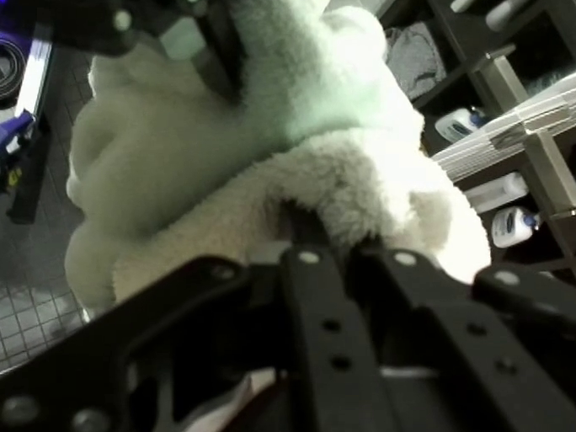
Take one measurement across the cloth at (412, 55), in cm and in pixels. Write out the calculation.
Actual size: about 16.1 cm
Edge pixels: (402, 28), (426, 92)
Size in the image = sqrt((426 - 402)^2 + (92 - 28)^2) = 68 px
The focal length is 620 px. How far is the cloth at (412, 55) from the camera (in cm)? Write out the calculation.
Distance = focal length * actual size / size in the image = 620 * 16.1 / 68 = 146.8 cm
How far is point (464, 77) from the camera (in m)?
1.222
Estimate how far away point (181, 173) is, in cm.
16.4
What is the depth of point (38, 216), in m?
1.688
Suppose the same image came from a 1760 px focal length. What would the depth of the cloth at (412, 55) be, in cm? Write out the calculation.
Distance = focal length * actual size / size in the image = 1760 * 16.1 / 68 = 416.7 cm
